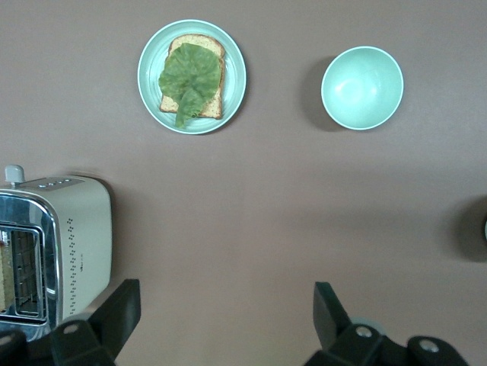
Please report the distance between the lens and the green bowl @ [362, 84]. [millimeters] around 529 mm
What's the minimum gripper opening that fits around the green bowl @ [362, 84], in millimeters? around 133 mm
